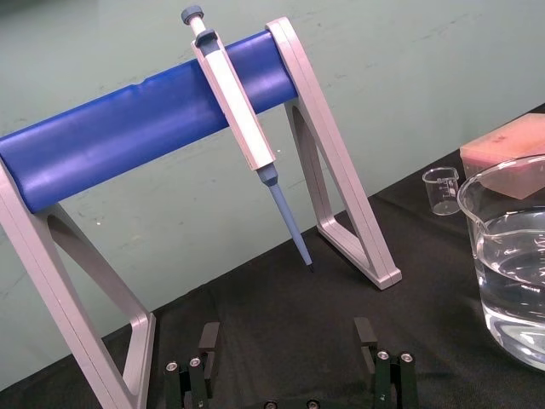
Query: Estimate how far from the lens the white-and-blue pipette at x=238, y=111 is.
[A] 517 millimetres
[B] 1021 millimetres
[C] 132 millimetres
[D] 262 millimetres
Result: [D] 262 millimetres
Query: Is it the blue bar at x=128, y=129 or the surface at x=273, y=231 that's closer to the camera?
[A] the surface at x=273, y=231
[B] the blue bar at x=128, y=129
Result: [B] the blue bar at x=128, y=129
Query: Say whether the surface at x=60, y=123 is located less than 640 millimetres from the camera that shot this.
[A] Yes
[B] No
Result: [A] Yes
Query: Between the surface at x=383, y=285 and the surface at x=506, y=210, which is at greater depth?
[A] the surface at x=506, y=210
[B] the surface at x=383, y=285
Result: [B] the surface at x=383, y=285
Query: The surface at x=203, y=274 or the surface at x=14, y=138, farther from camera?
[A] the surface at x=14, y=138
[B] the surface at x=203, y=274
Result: [B] the surface at x=203, y=274
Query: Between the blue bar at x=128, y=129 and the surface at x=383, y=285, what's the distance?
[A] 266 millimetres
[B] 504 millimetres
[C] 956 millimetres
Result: [A] 266 millimetres
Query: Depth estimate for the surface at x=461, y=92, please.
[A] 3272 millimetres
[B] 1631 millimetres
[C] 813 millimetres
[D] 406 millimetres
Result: [C] 813 millimetres
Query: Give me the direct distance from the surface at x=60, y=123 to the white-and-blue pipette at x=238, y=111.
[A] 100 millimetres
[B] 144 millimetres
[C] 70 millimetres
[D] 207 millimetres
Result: [B] 144 millimetres
